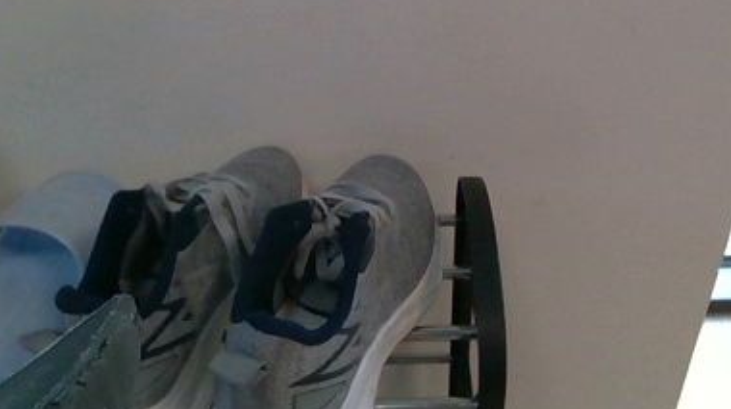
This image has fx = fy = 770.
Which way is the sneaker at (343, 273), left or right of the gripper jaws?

left

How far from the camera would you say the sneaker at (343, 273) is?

~430 millimetres

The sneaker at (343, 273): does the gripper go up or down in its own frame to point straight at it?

down

